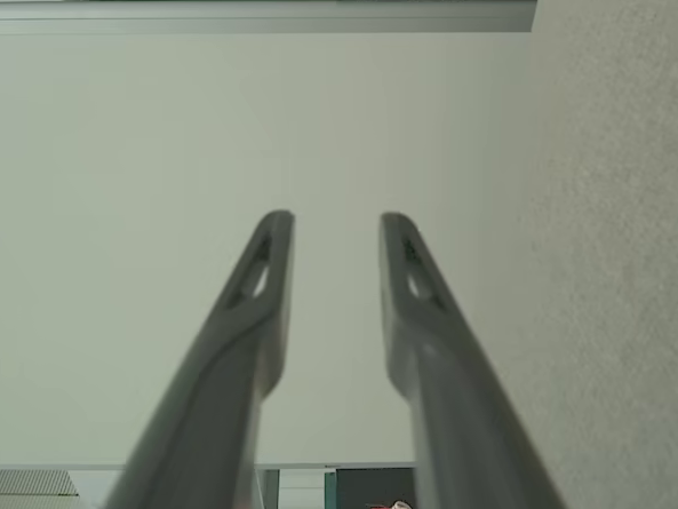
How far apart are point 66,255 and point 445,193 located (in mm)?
581

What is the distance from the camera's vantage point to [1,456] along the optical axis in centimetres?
120.7

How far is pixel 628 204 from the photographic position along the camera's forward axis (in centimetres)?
23.2

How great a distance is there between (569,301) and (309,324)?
69.7cm

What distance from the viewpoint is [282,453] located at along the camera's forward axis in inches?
48.55

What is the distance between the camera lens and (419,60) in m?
0.661

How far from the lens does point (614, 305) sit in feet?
0.813

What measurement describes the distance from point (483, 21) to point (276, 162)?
0.321 metres

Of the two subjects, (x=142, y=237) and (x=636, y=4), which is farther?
(x=142, y=237)

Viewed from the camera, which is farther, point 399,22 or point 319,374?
point 319,374

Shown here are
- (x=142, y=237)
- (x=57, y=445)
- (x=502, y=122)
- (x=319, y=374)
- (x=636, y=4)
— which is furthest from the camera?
(x=57, y=445)

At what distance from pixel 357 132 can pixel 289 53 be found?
0.137 metres

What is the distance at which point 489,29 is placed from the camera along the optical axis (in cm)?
64.0

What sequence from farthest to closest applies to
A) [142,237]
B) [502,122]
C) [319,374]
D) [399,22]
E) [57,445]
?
1. [57,445]
2. [319,374]
3. [142,237]
4. [502,122]
5. [399,22]

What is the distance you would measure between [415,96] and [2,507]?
3.262m

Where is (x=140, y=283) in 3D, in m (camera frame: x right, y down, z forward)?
(-0.319, 0.044, 0.902)

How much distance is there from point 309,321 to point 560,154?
2.301 feet

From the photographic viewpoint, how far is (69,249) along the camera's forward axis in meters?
0.854

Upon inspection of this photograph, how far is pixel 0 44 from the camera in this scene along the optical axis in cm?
64.5

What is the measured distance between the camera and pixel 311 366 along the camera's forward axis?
3.442 feet

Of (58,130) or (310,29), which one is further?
(58,130)

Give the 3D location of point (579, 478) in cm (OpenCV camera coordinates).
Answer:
(12.0, 11.2, 28.8)

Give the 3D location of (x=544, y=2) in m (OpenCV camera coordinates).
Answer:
(0.130, -0.159, 0.336)
